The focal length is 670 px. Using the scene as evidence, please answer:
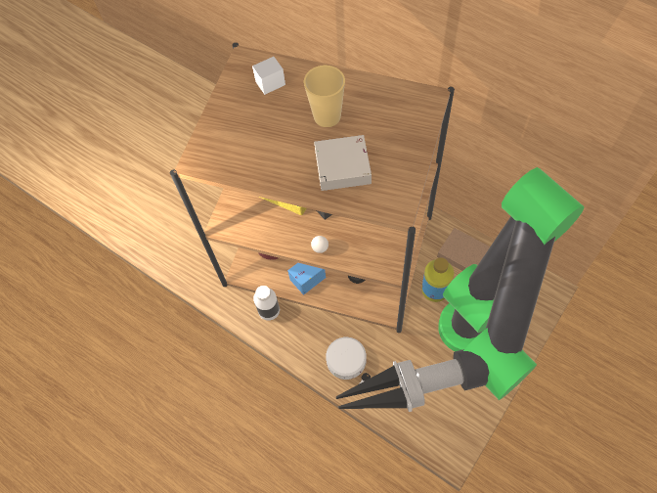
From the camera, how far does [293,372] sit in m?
1.425

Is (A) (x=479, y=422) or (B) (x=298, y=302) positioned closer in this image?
(A) (x=479, y=422)

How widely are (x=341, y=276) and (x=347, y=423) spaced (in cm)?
81.9

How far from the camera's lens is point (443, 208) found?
2042mm

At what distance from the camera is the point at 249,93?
3.903ft

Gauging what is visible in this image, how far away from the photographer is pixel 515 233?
111.2 centimetres

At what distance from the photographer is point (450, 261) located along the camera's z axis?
151.1 cm

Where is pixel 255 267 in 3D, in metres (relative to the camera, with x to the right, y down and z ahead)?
(-0.166, 0.048, 1.530)

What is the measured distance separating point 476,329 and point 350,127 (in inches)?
17.94

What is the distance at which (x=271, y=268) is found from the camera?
152.6 cm

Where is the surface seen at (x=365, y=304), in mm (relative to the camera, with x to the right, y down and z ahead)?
(81, 129, 1474)

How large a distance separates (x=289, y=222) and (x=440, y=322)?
394 mm

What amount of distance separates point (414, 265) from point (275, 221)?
36.6 centimetres

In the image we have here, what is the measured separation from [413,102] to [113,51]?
106.8 cm

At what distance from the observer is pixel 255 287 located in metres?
1.507

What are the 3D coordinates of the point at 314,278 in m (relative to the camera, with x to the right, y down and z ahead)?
(-0.031, 0.070, 1.464)

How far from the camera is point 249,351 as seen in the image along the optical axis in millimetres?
2282

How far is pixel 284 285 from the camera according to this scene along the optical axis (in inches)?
59.28

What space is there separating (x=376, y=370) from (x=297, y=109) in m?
0.584
